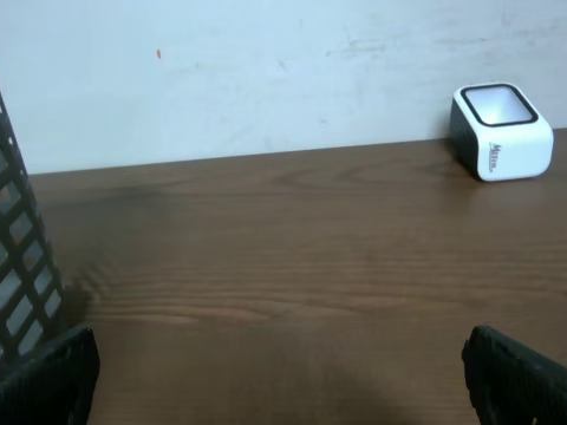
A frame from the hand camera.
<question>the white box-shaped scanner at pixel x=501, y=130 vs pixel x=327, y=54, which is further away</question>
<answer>Pixel x=327, y=54 is farther.</answer>
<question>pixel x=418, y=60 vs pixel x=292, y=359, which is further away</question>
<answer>Pixel x=418, y=60 is farther.</answer>
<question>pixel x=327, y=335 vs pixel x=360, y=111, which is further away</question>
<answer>Pixel x=360, y=111 is farther.</answer>
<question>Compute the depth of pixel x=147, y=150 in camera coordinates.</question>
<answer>60.8 cm.</answer>
